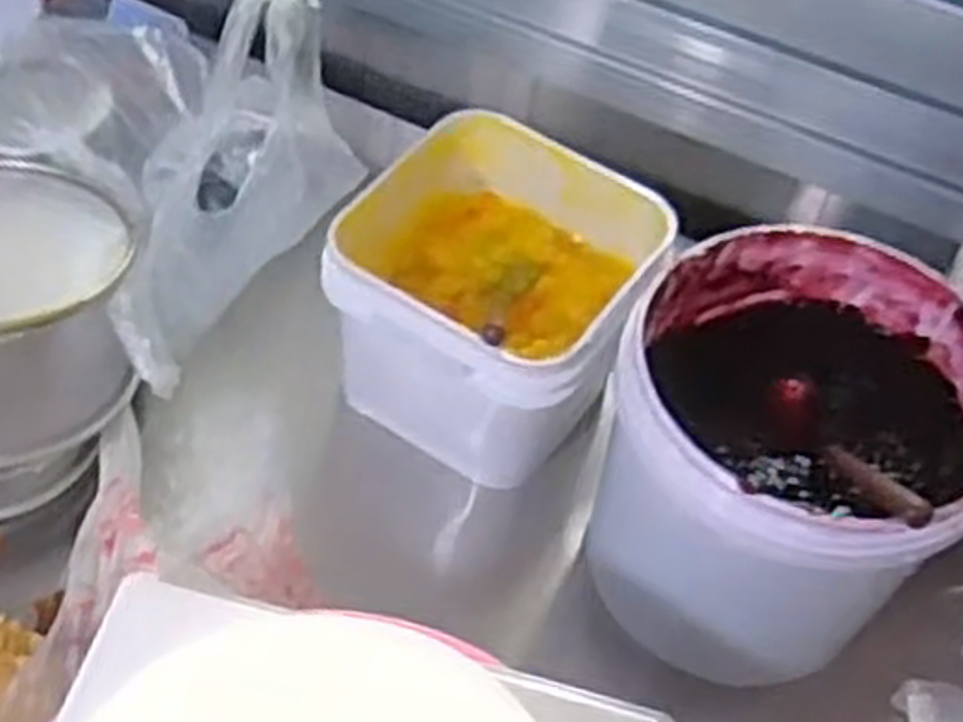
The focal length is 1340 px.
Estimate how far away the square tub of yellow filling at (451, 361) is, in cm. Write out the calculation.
Edge pixels: (554, 140), (401, 440)
Physical size ≈ 21.2 cm
Apparent size = √((554 - 401)² + (440 - 140)²) = 337 px
Distance from the camera = focal length × physical size / apparent size = 1340 × 21.2 / 337 = 84.3 cm
